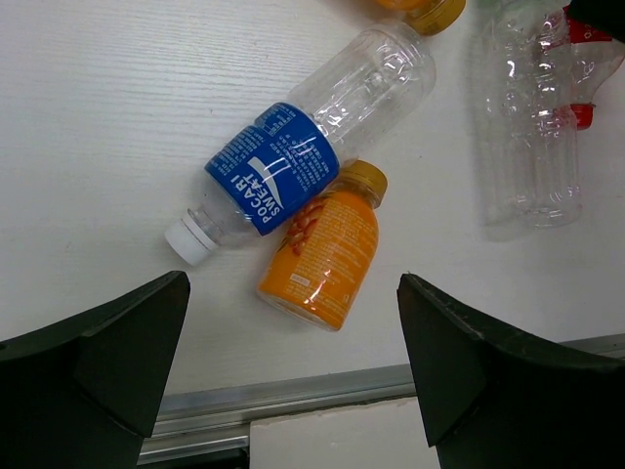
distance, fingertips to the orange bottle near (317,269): 89 mm
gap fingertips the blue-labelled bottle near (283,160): 99 mm
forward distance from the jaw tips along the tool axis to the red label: 247 mm
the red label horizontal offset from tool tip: right: 231 mm
